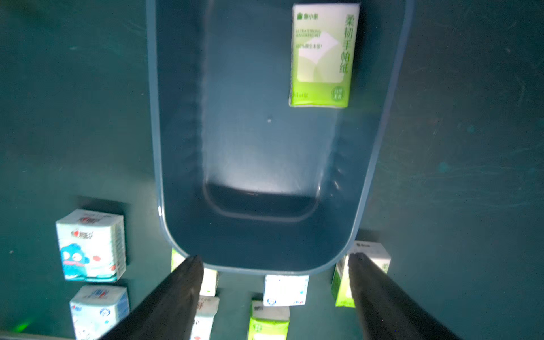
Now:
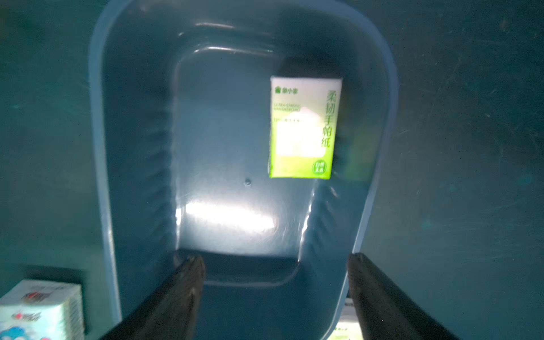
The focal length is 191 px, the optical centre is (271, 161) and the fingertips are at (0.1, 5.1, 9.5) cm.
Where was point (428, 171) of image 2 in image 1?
[446, 110]
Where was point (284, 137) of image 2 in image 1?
[305, 62]
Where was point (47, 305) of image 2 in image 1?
[99, 226]
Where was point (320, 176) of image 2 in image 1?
[339, 104]
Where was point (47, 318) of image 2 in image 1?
[99, 238]
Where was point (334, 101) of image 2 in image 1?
[352, 25]
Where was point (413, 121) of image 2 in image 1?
[429, 56]
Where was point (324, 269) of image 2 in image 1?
[339, 207]
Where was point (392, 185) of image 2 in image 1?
[409, 124]
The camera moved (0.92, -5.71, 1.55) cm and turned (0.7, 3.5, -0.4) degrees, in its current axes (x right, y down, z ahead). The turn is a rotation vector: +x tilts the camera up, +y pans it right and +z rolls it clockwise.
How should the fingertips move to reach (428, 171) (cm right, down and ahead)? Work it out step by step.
In image 1: (446, 110)
Lens distortion: small, but non-square pixels can throw off triangulation
Estimated depth ≈ 20.1 cm
Right of the camera = (x - centre x) * depth / focal length = (428 - 271) * 20.1 / 191 = 16.5 cm
Down from the camera = (y - centre y) * depth / focal length = (171 - 161) * 20.1 / 191 = 1.1 cm
Offset = (right, down, depth) - fingertips = (16.5, 1.1, 20.1) - (0.1, 5.1, 9.5) = (16.4, -4.0, 10.6) cm
If I closed now, would that point be between the fingertips? no
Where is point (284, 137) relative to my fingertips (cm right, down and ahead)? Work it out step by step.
In image 1: (305, 62)
Lens distortion: small, but non-square pixels can throw off triangulation
Estimated depth ≈ 14.8 cm
Right of the camera ≈ 1.0 cm
Down from the camera ≈ -1.7 cm
Offset = (right, down, depth) - fingertips = (1.0, -1.7, 14.8) - (0.1, 5.1, 9.5) = (0.9, -6.8, 5.3) cm
If I closed now, would that point be between the fingertips? no
